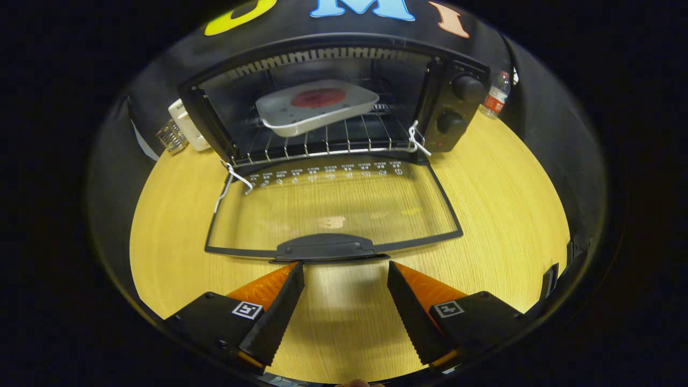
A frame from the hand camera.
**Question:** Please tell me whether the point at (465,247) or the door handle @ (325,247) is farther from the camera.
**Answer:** the point at (465,247)

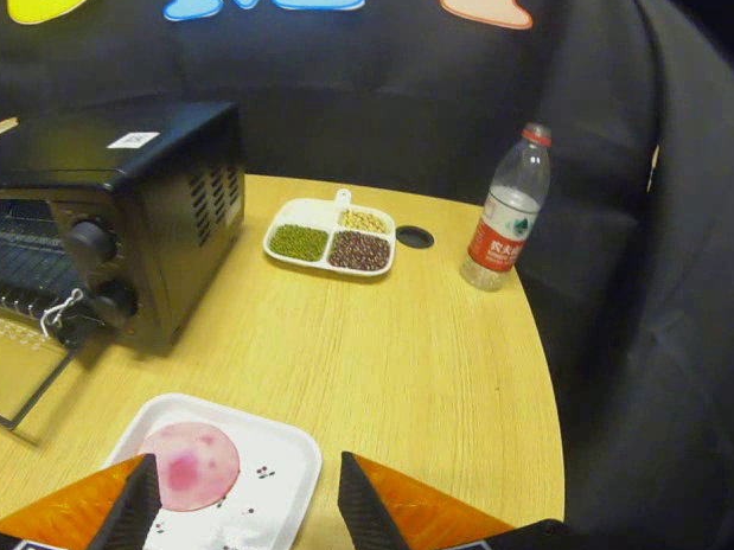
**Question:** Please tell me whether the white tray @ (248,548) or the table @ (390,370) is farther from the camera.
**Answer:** the table

